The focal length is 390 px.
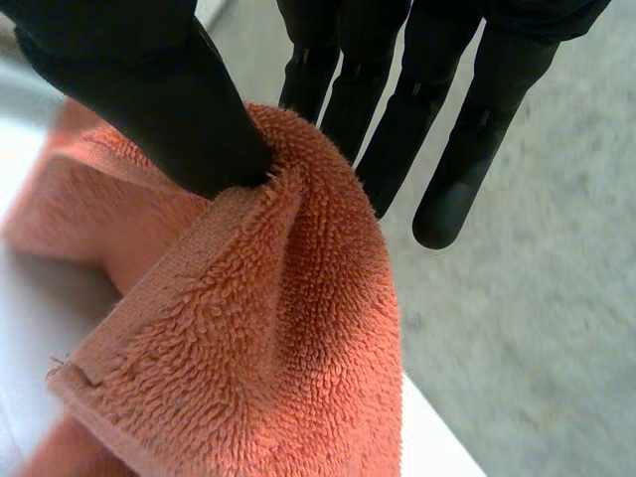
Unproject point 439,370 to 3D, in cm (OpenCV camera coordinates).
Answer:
(20.6, 22.2, 64.3)

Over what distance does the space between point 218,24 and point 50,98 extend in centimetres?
51.0

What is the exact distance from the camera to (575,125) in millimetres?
563

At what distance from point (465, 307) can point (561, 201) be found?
0.213 meters

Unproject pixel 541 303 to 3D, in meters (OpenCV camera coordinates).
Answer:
(0.336, 0.102, 0.577)

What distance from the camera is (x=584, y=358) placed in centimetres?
55.2

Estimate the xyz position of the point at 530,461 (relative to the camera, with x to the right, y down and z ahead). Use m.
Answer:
(0.322, 0.339, 0.580)

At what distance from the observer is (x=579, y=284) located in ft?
1.822

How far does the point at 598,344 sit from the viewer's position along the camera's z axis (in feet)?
1.787

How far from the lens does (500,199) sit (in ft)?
1.991

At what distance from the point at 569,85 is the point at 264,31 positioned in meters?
0.585

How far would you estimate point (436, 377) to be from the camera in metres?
0.645

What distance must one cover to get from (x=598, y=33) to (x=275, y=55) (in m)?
0.556

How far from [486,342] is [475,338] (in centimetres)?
1.7

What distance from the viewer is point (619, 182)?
537mm

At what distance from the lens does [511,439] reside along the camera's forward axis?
1.939ft

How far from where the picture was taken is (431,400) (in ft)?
2.118

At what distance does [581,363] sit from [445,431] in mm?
223
